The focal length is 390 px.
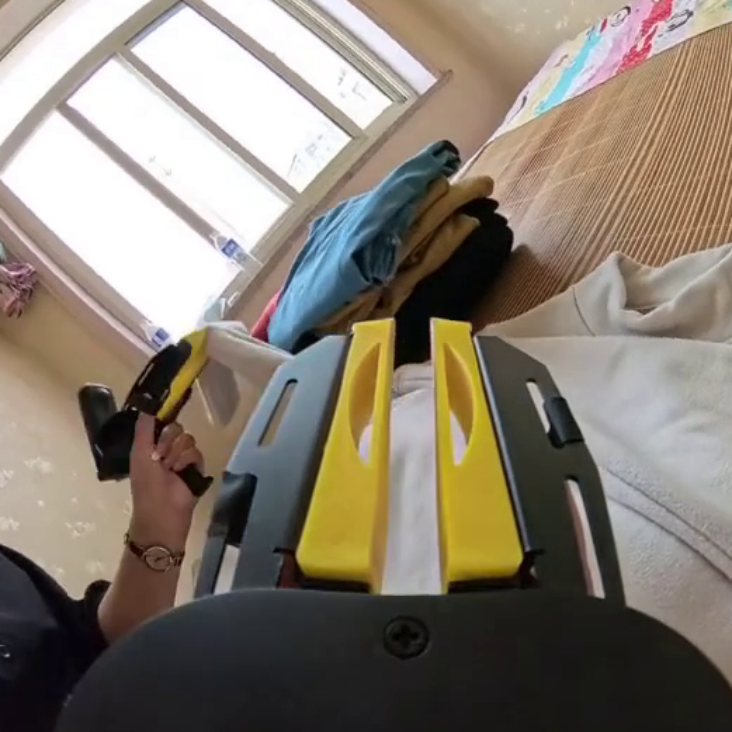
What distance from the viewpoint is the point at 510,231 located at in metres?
0.653

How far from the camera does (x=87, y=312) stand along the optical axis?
1.590 metres

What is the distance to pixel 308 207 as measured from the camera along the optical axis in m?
1.850

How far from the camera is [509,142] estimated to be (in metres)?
1.119

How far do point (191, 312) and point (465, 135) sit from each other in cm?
177.5

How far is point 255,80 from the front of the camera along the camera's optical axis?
1.836 meters

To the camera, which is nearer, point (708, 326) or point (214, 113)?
point (708, 326)

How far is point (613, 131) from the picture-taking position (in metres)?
0.593

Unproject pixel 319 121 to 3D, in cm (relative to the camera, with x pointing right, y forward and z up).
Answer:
(-28.8, 197.4, 137.6)

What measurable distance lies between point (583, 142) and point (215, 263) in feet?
5.801

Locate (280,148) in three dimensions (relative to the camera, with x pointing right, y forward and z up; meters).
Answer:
(-0.491, 1.939, 1.178)

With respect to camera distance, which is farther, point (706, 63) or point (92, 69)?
point (92, 69)

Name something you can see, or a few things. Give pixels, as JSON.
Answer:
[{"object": "window", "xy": [169, 149]}]

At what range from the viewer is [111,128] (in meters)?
1.664

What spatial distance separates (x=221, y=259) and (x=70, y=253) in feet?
2.650

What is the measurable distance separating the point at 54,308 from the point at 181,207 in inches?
32.10

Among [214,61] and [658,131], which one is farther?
[214,61]

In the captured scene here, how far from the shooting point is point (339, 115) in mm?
1974
